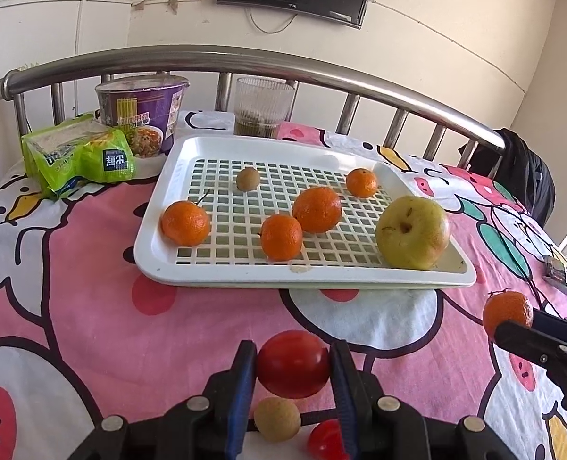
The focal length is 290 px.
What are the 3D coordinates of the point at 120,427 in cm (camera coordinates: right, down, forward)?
(-4.5, 5.0, 5.5)

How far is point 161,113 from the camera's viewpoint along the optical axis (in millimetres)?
334

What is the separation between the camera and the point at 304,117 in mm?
1639

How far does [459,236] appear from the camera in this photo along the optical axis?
382 millimetres

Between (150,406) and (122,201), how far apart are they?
0.214 metres

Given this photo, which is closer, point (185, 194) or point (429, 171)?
point (185, 194)

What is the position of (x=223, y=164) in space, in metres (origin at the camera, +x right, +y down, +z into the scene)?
(-0.076, -0.086, 0.361)

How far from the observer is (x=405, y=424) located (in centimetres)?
5.7

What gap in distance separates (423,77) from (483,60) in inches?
20.70

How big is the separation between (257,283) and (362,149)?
46.2 cm

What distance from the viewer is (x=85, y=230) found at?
23.2 centimetres

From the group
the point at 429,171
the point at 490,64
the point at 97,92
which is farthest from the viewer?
the point at 490,64

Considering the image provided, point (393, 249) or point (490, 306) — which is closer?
point (490, 306)

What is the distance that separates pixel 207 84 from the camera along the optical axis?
1443 mm

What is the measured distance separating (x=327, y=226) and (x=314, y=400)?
155 mm

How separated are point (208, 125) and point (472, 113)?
1.968 meters

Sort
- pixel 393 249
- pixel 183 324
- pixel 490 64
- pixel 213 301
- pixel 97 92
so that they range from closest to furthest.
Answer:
pixel 183 324, pixel 213 301, pixel 393 249, pixel 97 92, pixel 490 64

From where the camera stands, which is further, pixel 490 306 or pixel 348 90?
pixel 348 90

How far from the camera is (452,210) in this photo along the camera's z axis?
17.71 inches

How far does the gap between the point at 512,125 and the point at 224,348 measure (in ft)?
8.301

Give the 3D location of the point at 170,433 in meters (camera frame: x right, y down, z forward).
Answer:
(-0.029, 0.049, 0.055)

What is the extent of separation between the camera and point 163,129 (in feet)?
1.164

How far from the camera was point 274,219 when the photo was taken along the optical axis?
226 mm
